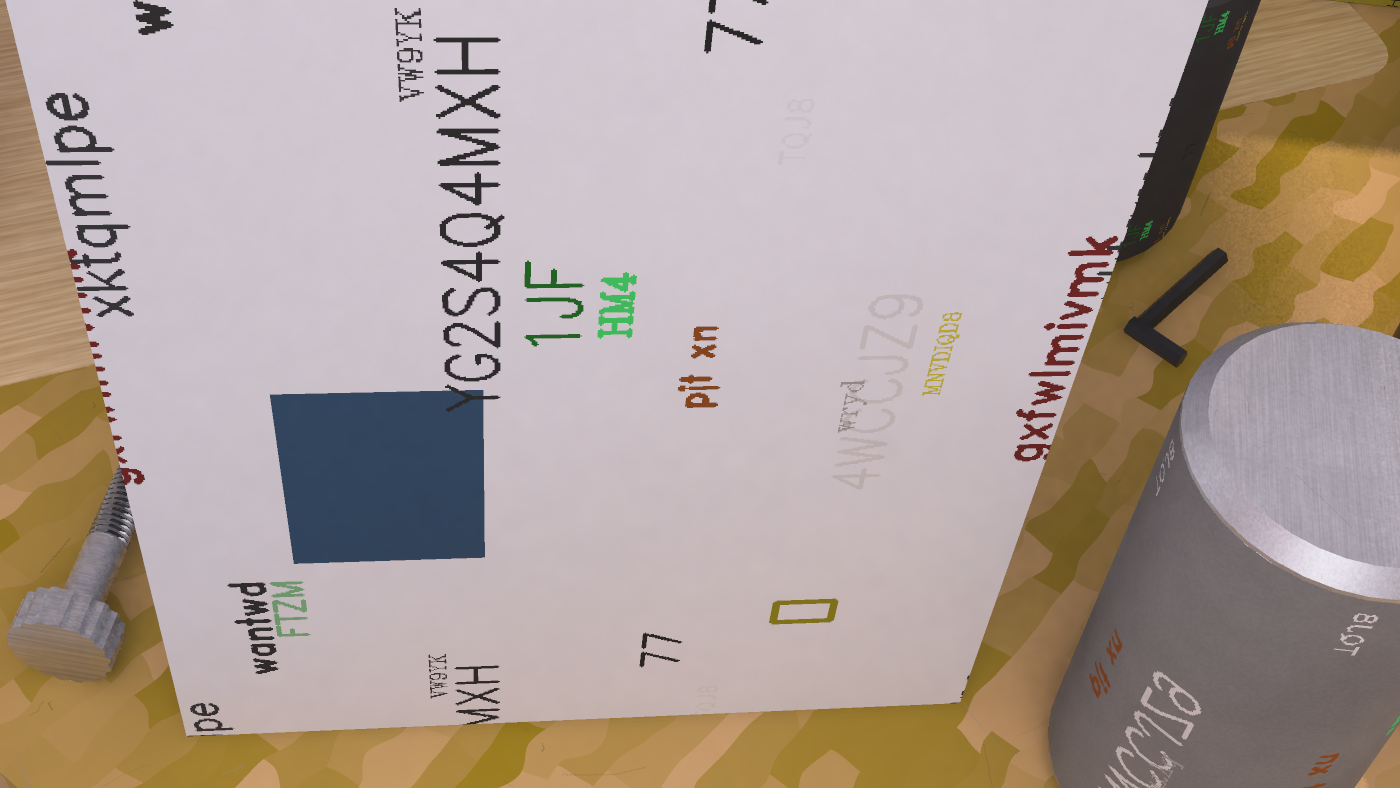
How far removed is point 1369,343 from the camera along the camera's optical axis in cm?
37.0

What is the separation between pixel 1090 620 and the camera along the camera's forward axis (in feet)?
1.37

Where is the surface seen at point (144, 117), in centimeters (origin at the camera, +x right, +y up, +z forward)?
(-8.5, 4.2, 29.1)

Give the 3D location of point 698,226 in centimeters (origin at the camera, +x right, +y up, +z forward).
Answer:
(0.0, 2.8, 32.0)

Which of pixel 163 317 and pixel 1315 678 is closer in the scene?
pixel 163 317

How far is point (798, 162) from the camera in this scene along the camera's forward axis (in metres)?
0.31

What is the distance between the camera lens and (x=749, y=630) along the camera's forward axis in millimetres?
418

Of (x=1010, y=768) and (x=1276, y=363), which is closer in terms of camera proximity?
(x=1276, y=363)

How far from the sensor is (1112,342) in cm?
53.2

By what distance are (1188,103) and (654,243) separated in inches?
9.08

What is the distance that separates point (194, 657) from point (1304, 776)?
231mm

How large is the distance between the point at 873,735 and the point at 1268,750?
0.327 feet

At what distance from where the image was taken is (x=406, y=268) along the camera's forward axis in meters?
0.32

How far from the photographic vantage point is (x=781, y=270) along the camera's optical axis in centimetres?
33.1

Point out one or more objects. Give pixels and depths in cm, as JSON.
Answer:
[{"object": "hex key", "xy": [1170, 303], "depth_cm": 53.7}]

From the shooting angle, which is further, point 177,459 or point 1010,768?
point 1010,768

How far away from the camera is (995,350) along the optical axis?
13.89 inches

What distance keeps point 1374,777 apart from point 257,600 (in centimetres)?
26.0
